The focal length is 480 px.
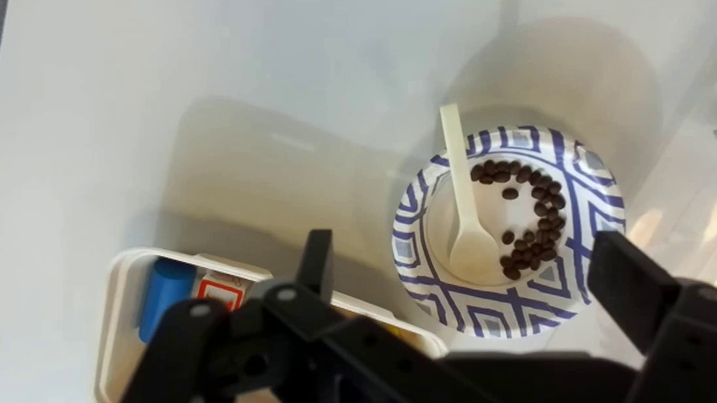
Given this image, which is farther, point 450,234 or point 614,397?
point 450,234

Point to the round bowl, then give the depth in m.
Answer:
(510, 318), 0.336 m

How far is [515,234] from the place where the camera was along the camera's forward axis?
0.345 meters

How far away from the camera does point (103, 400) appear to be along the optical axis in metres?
0.364

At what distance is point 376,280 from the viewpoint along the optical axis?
36.3 cm

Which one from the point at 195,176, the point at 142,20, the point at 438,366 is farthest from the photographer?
the point at 195,176

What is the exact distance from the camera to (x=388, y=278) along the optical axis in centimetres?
36.2

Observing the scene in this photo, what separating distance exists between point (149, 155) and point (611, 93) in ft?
1.038

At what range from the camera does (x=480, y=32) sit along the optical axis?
0.996 feet

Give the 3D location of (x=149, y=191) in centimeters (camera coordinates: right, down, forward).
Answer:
(-15.1, -0.7, 35.0)

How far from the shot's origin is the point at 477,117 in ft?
1.050

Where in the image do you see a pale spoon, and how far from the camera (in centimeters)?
(464,200), 30.6 centimeters

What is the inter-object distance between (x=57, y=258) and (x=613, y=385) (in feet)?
1.307

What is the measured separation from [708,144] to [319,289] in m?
0.318

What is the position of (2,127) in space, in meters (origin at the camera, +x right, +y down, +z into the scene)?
(-0.247, -0.052, 0.340)

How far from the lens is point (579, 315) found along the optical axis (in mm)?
374

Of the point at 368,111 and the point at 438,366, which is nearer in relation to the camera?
the point at 438,366

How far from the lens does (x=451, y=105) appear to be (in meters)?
0.291

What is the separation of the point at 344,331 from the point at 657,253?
0.337 metres
